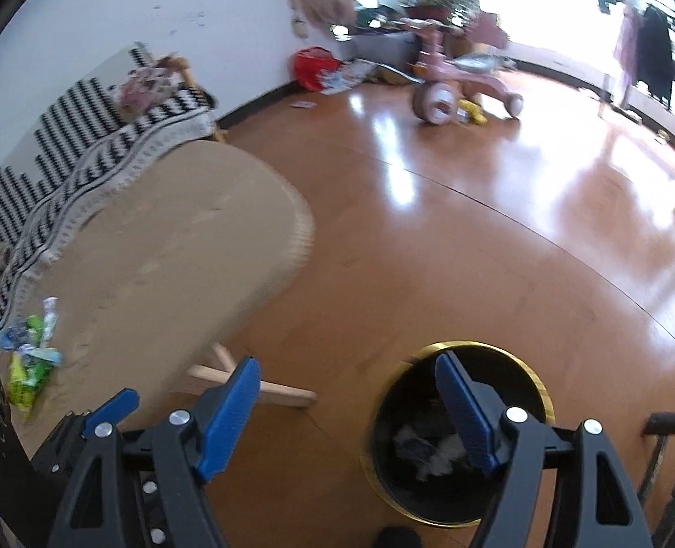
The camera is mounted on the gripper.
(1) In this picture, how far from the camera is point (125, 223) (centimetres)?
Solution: 38.1
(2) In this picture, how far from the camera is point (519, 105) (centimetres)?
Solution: 109.7
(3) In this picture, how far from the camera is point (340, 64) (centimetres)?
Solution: 175.1
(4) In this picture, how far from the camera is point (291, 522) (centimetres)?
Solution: 42.8
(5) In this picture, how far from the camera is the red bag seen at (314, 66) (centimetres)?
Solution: 169.3
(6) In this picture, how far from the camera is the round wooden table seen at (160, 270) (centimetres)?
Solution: 27.8
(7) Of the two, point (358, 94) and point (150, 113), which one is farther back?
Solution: point (358, 94)
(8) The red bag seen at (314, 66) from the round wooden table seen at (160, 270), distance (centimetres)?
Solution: 207.1
